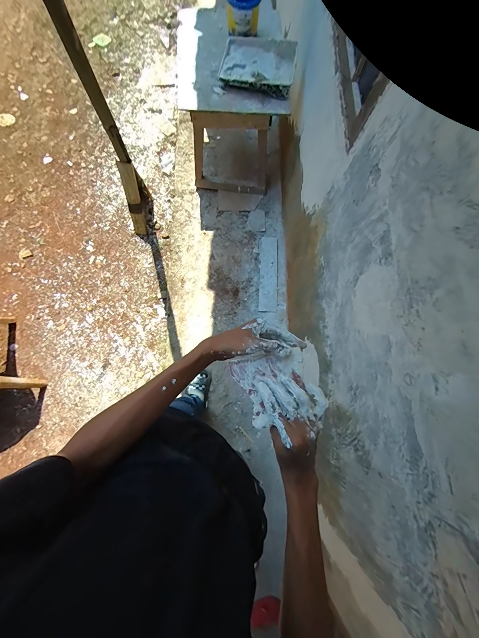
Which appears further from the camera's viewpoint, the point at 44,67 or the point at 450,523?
the point at 44,67

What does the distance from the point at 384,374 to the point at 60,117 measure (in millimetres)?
2540

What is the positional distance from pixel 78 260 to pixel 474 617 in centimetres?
199.3

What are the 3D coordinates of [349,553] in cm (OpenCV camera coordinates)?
(34.8, 74.5, 80.7)

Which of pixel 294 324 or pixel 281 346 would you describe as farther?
pixel 294 324

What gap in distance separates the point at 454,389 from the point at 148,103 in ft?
8.297

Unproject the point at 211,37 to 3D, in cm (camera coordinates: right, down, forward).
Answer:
(-14.7, -145.6, 131.5)

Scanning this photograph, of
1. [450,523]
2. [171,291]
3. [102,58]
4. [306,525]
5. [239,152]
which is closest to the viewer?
[306,525]

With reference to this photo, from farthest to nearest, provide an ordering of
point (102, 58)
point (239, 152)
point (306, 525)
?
1. point (102, 58)
2. point (239, 152)
3. point (306, 525)

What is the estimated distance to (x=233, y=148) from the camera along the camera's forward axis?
1723mm

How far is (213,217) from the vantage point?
5.469 feet

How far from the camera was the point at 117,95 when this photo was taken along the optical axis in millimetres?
1883

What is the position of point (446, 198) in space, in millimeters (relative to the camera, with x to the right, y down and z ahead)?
(390, -228, 478)

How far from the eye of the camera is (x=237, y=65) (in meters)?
1.244

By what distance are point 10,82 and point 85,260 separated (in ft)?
4.910

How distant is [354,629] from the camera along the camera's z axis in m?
0.736

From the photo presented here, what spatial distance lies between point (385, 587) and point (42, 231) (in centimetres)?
224.3

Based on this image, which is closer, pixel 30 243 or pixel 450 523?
pixel 450 523

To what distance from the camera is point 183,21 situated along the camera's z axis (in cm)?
132.7

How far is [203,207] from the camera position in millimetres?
1680

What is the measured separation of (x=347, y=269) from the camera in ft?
2.704

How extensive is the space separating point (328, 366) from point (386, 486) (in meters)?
0.403

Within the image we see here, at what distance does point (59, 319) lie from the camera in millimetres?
1513
